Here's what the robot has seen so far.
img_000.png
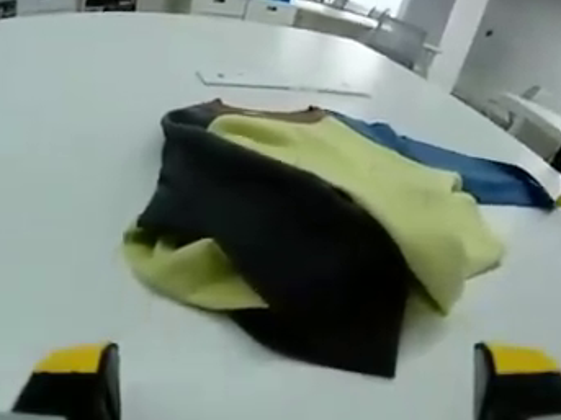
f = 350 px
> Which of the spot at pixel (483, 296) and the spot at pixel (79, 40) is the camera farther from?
Between the spot at pixel (483, 296) and the spot at pixel (79, 40), the more distant from the lens is the spot at pixel (79, 40).
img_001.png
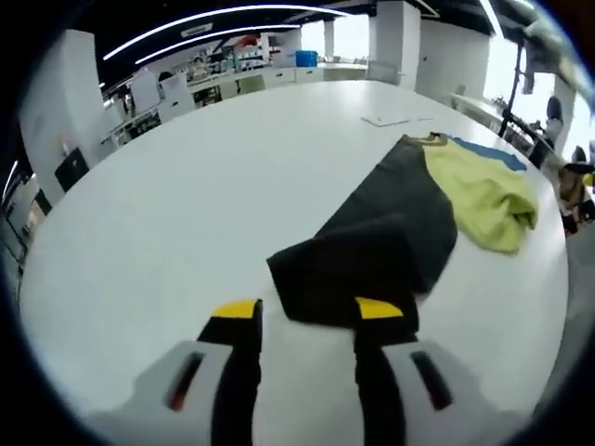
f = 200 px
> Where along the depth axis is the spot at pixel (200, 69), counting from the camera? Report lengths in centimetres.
In this image, the depth of the spot at pixel (200, 69) is roughly 331.3 centimetres.
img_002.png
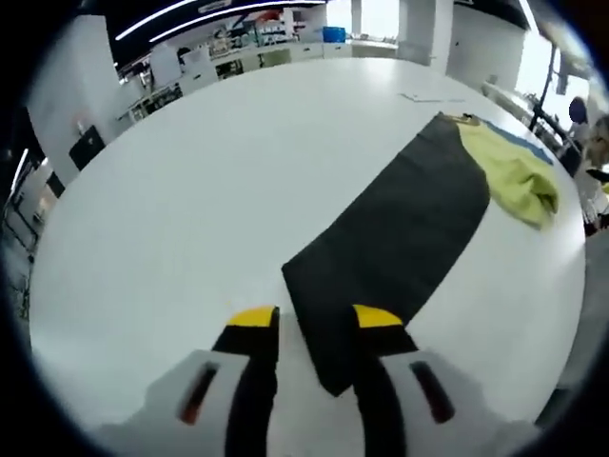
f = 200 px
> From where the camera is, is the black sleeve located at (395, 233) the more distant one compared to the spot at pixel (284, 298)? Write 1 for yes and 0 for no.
1
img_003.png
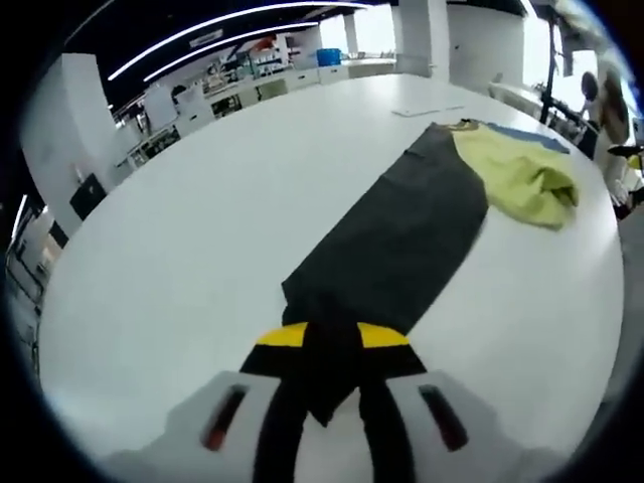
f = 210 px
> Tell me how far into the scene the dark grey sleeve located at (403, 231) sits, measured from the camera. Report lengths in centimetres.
In camera coordinates, the dark grey sleeve located at (403, 231) has a depth of 18.6 centimetres.
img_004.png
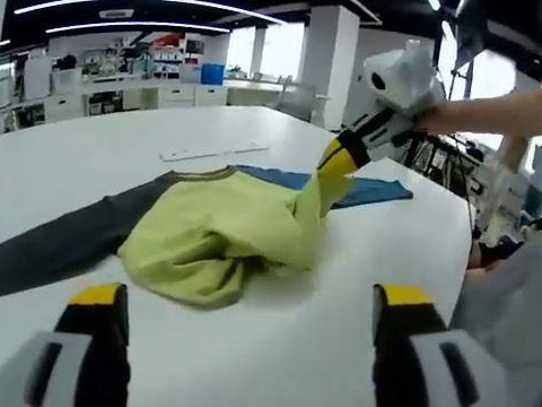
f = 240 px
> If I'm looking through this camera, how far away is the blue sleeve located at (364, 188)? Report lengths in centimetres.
The depth of the blue sleeve located at (364, 188) is 52.7 centimetres.
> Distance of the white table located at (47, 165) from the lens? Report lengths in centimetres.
The camera is separated from the white table located at (47, 165) by 36.5 centimetres.
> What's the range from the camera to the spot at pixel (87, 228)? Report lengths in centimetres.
The z-distance from the camera to the spot at pixel (87, 228) is 25.5 centimetres.
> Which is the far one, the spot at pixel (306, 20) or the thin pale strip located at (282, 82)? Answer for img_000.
Of the pair the spot at pixel (306, 20) and the thin pale strip located at (282, 82), the one farther out is the spot at pixel (306, 20).
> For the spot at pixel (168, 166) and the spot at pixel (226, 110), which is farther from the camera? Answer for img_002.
Of the spot at pixel (168, 166) and the spot at pixel (226, 110), the one farther from the camera is the spot at pixel (226, 110).
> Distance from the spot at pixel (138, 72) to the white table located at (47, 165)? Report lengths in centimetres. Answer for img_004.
The Euclidean distance from the white table located at (47, 165) to the spot at pixel (138, 72) measures 538.0 centimetres.
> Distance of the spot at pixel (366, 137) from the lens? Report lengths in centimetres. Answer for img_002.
The distance from the camera to the spot at pixel (366, 137) is 25.5 centimetres.
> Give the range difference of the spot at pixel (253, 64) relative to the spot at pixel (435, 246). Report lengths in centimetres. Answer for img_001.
Depth-wise, the spot at pixel (253, 64) exceeds the spot at pixel (435, 246) by 423.8 centimetres.
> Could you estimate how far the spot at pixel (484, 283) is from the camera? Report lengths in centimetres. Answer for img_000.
The range from the camera to the spot at pixel (484, 283) is 24.4 centimetres.
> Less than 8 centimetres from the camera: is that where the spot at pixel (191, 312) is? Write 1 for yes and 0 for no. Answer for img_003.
0
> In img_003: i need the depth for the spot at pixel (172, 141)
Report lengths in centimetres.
From the lens, the spot at pixel (172, 141) is about 287.9 centimetres away.
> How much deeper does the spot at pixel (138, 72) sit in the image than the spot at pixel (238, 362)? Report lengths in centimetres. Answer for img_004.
Seen from the camera, the spot at pixel (138, 72) lies further off than the spot at pixel (238, 362) by about 404.7 centimetres.
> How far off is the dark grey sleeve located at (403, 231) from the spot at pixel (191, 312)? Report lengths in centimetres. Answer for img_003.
As the crow flies, the spot at pixel (191, 312) to the dark grey sleeve located at (403, 231) is 21.2 centimetres.
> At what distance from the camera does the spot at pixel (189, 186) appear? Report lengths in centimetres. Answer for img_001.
The spot at pixel (189, 186) appears at a camera distance of 25.3 centimetres.
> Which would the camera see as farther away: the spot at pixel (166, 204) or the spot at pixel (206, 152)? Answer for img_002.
Comparing how far the spot at pixel (166, 204) and the spot at pixel (206, 152) are from the camera, the farther is the spot at pixel (206, 152).
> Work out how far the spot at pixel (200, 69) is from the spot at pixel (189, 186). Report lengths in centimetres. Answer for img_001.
The direct distance between the spot at pixel (200, 69) and the spot at pixel (189, 186) works out to 539.0 centimetres.
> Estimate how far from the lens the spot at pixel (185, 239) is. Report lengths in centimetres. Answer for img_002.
Seen from the camera, the spot at pixel (185, 239) lies at a depth of 17.6 centimetres.
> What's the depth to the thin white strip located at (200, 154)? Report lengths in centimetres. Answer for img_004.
In camera coordinates, the thin white strip located at (200, 154) has a depth of 54.1 centimetres.
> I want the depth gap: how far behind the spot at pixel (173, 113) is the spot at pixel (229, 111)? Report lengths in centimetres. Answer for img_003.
The range offset of the spot at pixel (229, 111) beyond the spot at pixel (173, 113) is 216.1 centimetres.
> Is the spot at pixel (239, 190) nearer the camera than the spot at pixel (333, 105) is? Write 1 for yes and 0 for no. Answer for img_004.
1
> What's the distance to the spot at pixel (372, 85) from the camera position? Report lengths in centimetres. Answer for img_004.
The distance between the lens and the spot at pixel (372, 85) is 23.2 centimetres.
